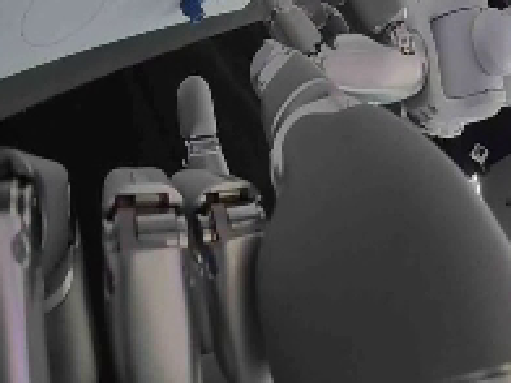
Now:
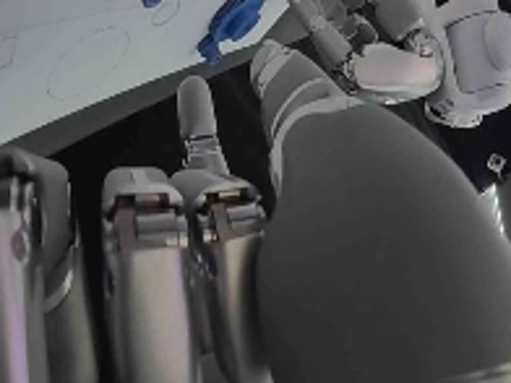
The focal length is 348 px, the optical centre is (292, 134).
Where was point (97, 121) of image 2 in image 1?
[75, 75]
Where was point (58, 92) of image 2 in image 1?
[34, 37]
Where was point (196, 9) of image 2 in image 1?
out of view
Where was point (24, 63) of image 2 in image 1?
out of view
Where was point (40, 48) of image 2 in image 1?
out of view
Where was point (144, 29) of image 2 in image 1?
out of view
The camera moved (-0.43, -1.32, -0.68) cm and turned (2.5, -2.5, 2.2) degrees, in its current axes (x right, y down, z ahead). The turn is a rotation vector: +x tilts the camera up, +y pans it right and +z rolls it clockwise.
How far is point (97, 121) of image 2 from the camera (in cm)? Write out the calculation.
Match in image 1: (75, 75)
Lens distortion: too large to triangulate
Estimated depth ≈ 29.8 cm
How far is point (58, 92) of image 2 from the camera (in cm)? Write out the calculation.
Match in image 1: (34, 37)
Lens distortion: too large to triangulate
Estimated depth ≈ 19.8 cm
